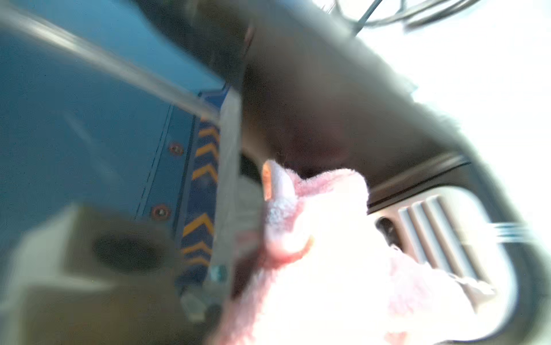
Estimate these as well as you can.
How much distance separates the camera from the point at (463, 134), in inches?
About 5.3in.

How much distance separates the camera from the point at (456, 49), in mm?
About 150mm.

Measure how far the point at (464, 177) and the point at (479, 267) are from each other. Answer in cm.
About 5.0cm.

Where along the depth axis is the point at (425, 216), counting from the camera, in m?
About 0.138m.

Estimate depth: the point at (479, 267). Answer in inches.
About 4.4in.

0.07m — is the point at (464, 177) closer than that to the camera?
No.

